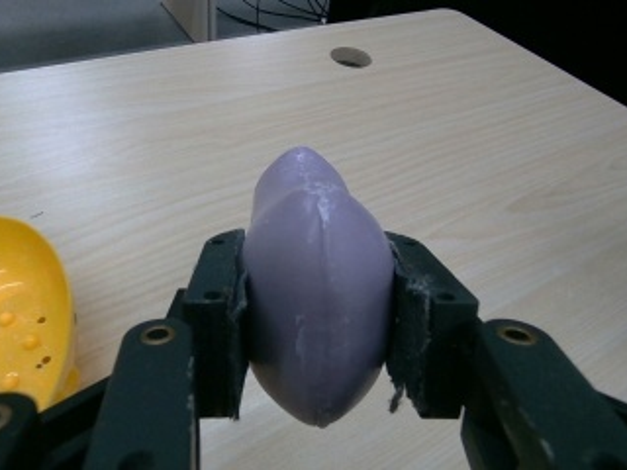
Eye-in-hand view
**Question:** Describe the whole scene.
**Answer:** A dark gripper holds a smooth, pale purple object above a light wood-grain table. Part of a yellow item with small holes and raised bumps shows at the left edge. Behind the table there is a grey floor with some dark cables and a dark area at the upper right.

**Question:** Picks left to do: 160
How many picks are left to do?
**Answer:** There are 160 picks left to do.

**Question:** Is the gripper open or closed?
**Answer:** Closed around an object

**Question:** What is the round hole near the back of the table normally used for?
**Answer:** It is normally used for passing cables through the tabletop.

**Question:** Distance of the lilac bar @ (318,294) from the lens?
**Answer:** 77 mm.

